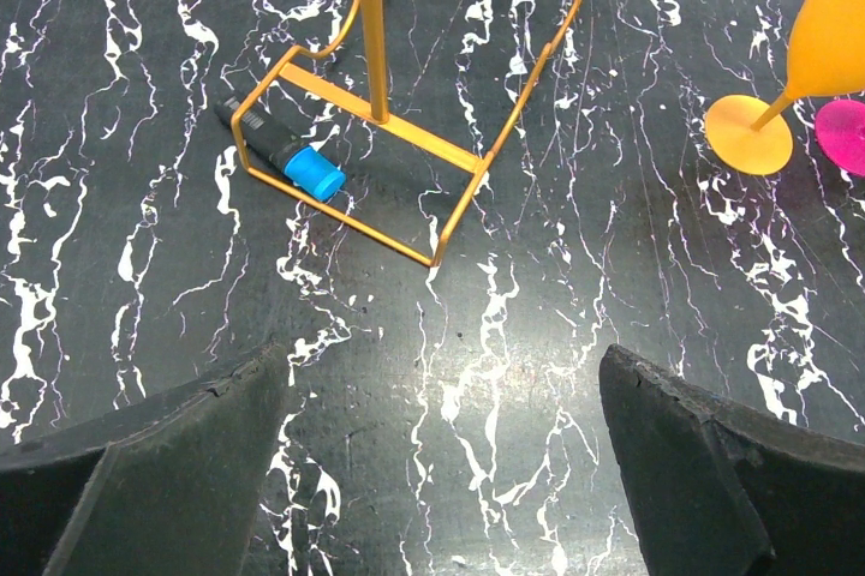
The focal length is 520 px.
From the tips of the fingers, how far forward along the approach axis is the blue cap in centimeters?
20.1
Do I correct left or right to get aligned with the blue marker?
left
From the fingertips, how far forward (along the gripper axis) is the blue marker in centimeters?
22.3
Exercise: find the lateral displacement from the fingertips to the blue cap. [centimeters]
left by 9.0
